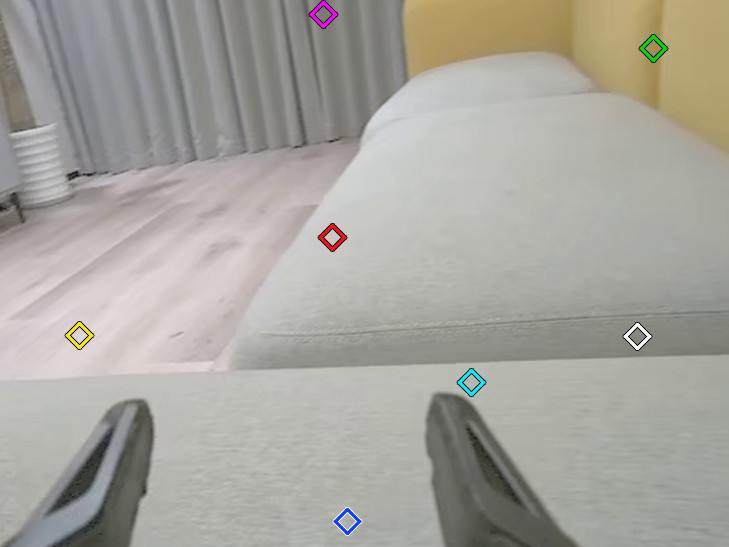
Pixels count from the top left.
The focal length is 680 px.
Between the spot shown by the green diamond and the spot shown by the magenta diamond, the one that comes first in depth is the spot shown by the green diamond.
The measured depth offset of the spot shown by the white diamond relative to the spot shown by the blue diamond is 10.8 inches.
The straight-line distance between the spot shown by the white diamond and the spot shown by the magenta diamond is 131.9 inches.
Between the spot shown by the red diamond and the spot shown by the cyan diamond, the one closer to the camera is the spot shown by the cyan diamond.
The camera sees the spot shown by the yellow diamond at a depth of 61.7 inches.
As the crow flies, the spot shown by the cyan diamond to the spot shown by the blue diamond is 5.5 inches.
